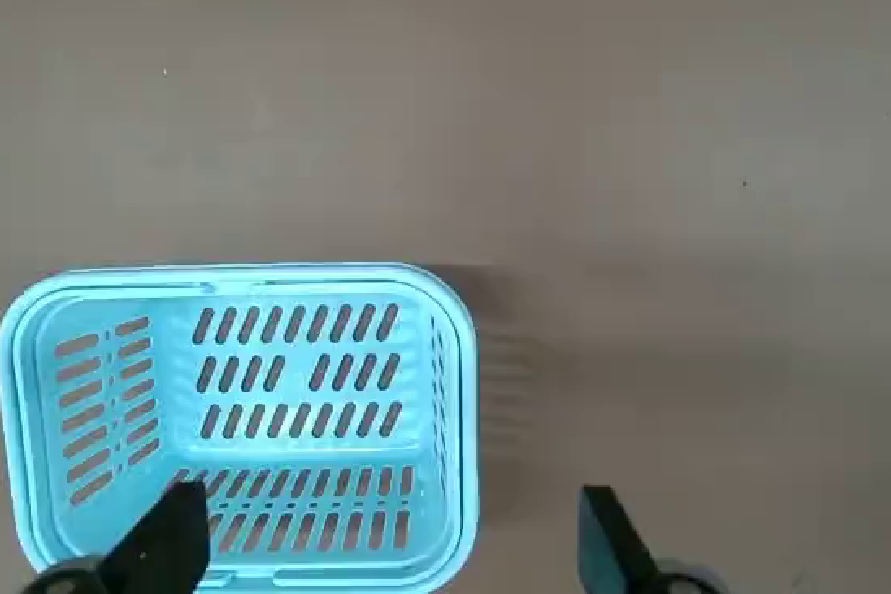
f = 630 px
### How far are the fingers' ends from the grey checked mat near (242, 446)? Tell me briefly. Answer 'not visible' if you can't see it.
not visible

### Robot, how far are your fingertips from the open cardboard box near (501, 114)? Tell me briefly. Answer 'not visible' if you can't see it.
not visible

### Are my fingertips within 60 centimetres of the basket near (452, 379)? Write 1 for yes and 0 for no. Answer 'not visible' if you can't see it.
1

